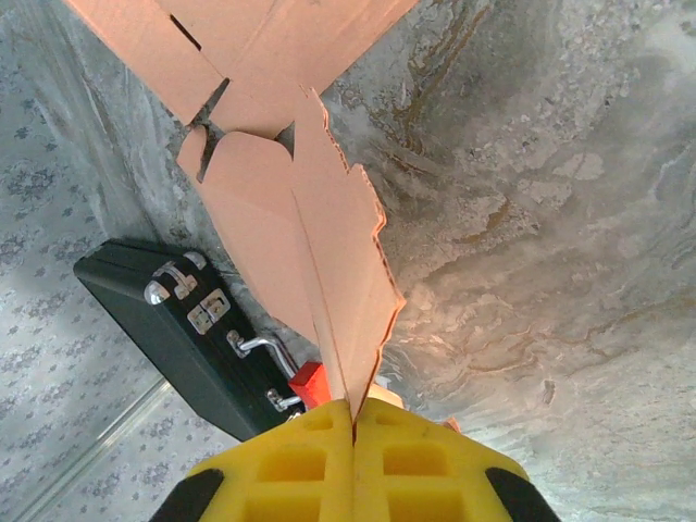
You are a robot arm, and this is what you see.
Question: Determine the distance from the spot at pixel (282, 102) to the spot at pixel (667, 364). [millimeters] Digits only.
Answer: 221

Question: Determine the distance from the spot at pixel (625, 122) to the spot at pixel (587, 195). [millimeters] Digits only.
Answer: 31

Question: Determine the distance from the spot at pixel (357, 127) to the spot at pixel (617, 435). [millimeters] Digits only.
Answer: 224

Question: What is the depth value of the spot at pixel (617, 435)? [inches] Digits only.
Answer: 9.4

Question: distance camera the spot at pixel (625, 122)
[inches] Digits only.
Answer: 5.5

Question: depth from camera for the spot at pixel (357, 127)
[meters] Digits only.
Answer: 0.204

